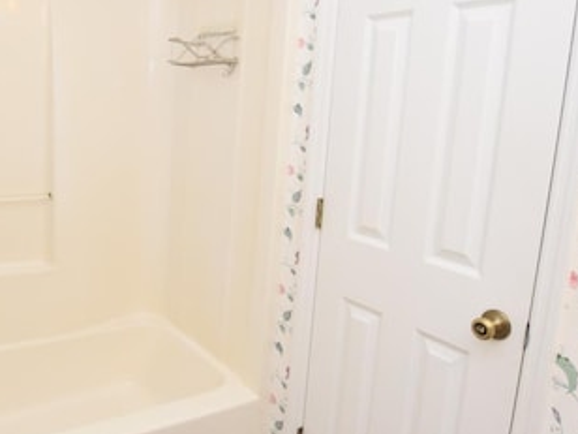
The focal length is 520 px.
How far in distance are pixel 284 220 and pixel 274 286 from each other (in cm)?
24

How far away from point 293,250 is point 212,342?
634mm

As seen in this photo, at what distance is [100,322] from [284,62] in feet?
4.93

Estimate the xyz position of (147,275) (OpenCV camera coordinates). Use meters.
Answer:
(-0.70, 0.29, 2.51)

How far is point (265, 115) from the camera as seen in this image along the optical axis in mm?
1863

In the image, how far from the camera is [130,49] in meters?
2.24

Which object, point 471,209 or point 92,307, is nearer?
point 471,209

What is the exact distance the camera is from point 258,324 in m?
1.95

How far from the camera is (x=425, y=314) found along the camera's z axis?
1521 millimetres

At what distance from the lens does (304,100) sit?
176 centimetres

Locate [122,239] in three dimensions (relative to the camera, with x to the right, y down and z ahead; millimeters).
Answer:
(-799, 108, 2414)

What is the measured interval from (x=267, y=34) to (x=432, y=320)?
1.05 metres

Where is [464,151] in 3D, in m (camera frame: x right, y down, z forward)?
(0.41, -0.16, 1.40)

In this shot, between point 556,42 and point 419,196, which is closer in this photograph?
point 556,42

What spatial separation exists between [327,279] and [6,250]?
1369mm

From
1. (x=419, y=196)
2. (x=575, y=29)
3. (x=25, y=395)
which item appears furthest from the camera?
(x=25, y=395)

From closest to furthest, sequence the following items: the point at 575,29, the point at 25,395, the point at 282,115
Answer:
the point at 575,29
the point at 282,115
the point at 25,395

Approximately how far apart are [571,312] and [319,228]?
2.31ft

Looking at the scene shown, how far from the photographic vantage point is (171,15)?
7.58 feet

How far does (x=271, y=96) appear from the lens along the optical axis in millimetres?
1820

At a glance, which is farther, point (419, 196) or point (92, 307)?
point (92, 307)

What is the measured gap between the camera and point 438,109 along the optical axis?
143cm

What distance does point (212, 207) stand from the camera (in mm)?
2177
